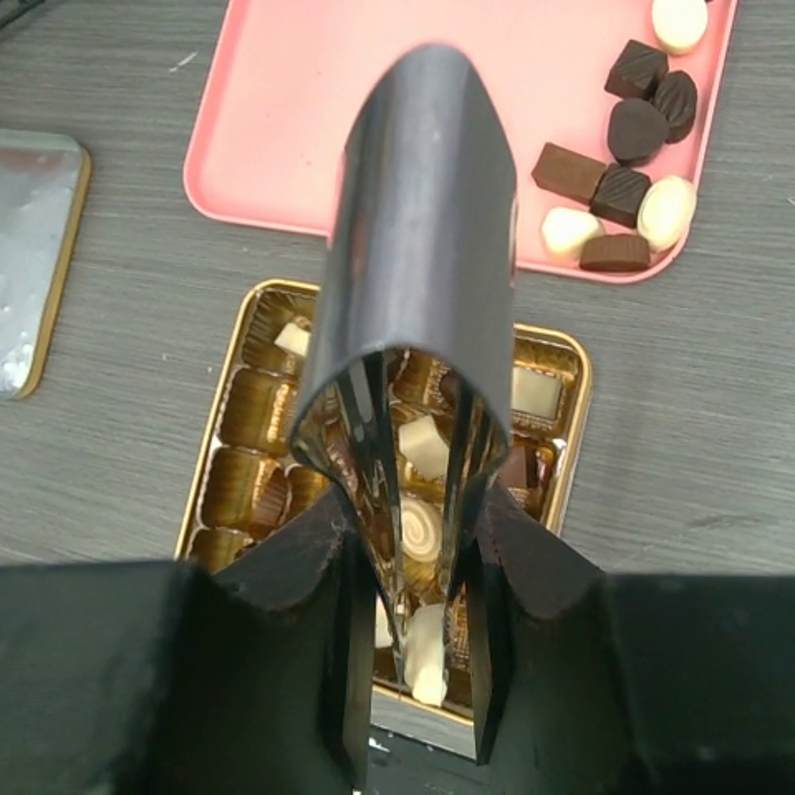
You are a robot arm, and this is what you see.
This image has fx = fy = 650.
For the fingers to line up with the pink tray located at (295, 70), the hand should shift three inches to the left.
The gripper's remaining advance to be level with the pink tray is thirteen inches.
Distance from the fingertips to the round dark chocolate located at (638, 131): eleven inches.
